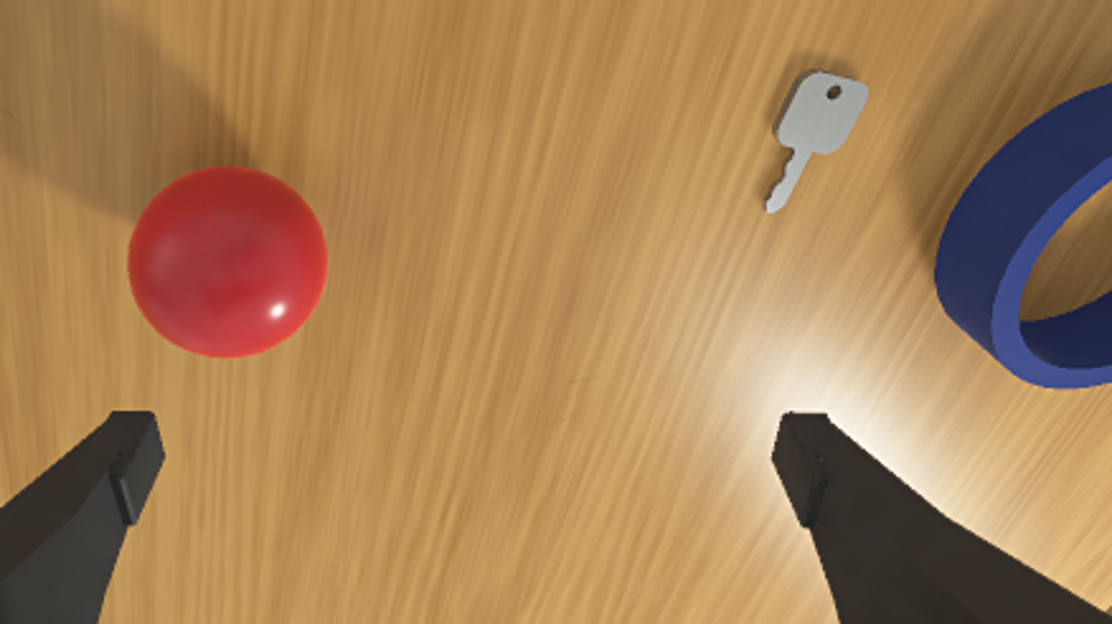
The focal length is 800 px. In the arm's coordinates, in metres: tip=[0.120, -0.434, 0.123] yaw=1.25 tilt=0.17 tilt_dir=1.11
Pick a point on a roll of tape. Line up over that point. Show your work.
Roll of tape: pixel (1067, 173)
Going straight down, the gripper lands at: (413, 208)
Offset right in the image ≈ 0.167 m
Offset up in the image ≈ 0.005 m
Image right, in the arm's axes = (cos(yaw), sin(yaw)) = (cos(1.25), sin(1.25)) = (0.315, 0.949)
Image up, in the arm's axes = (-sin(yaw), cos(yaw)) = (-0.949, 0.315)
Move = offset right · image right + offset up · image up = 0.167 · (0.315, 0.949) + 0.005 · (-0.949, 0.315) = (0.048, 0.160) m
Goal = tip + move = (0.120, -0.434) + (0.048, 0.160) = (0.168, -0.274) m
Length of the move = √(0.048² + 0.160²) = 0.167 m
Lined up before moving (within 0.02 m)? 0.167 ≥ 0.02, so no
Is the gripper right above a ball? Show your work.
Ball: pixel (227, 262)
Going straight down, the gripper lands at: (413, 208)
Offset right in the image ≈ -0.041 m
Offset up in the image ≈ 0.014 m, after correcting for the viewing angle (in raw pixels, the point is below the landing spot)
Image right, in the arm's axes = (cos(yaw), sin(yaw)) = (cos(1.25), sin(1.25)) = (0.315, 0.949)
Image up, in the arm's axes = (-sin(yaw), cos(yaw)) = (-0.949, 0.315)
Move = offset right · image right + offset up · image up = -0.041 · (0.315, 0.949) + 0.014 · (-0.949, 0.315) = (-0.026, -0.034) m
Goal = tip + move = (0.120, -0.434) + (-0.026, -0.034) = (0.094, -0.468) m
Length of the move = √((-0.026)² + (-0.034)²) = 0.043 m
Lined up (within 0.02 m)? 0.043 ≥ 0.02, so no
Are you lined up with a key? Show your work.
Key: pixel (813, 125)
Going straight down, the gripper lands at: (413, 208)
Offset right in the image ≈ 0.103 m
Offset up in the image ≈ 0.015 m
Image right, in the arm's axes = (cos(yaw), sin(yaw)) = (cos(1.25), sin(1.25)) = (0.315, 0.949)
Image up, in the arm's axes = (-sin(yaw), cos(yaw)) = (-0.949, 0.315)
Move = offset right · image right + offset up · image up = 0.103 · (0.315, 0.949) + 0.015 · (-0.949, 0.315) = (0.018, 0.102) m
Goal = tip + move = (0.120, -0.434) + (0.018, 0.102) = (0.138, -0.332) m
Length of the move = √(0.018² + 0.102²) = 0.104 m
Lined up (within 0.02 m)? 0.104 ≥ 0.02, so no
